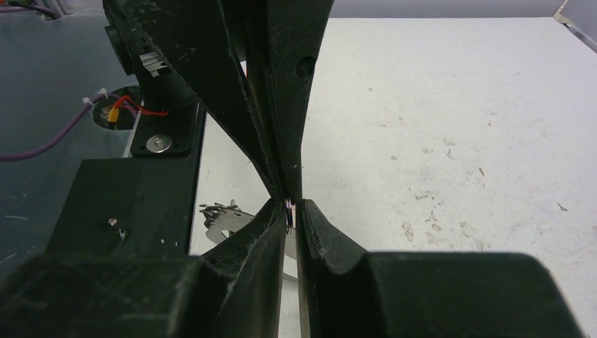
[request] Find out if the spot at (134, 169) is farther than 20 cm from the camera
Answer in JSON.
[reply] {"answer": true}
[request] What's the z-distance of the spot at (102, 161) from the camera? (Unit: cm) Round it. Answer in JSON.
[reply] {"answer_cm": 36}
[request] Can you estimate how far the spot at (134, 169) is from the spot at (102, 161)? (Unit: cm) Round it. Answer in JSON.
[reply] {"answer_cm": 4}
